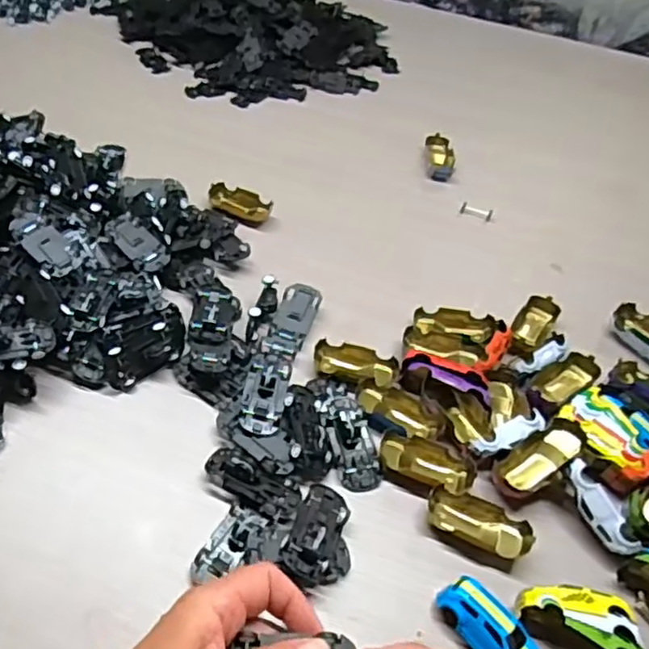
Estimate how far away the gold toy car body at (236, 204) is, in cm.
61.5
